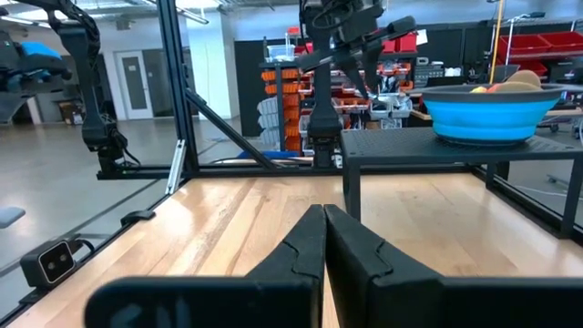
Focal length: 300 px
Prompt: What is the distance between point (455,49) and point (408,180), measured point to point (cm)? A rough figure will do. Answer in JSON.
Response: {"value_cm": 442}

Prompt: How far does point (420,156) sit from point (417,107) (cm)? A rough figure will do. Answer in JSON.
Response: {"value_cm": 206}

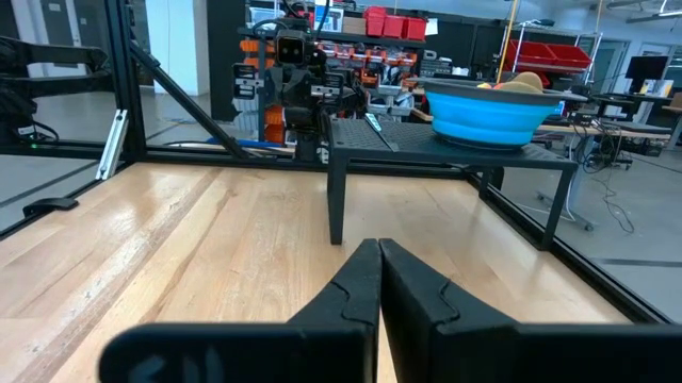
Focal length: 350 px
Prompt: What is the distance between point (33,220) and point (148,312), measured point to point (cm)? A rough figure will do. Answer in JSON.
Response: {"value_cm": 28}

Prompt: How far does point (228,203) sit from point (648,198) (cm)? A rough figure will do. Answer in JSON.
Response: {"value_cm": 413}

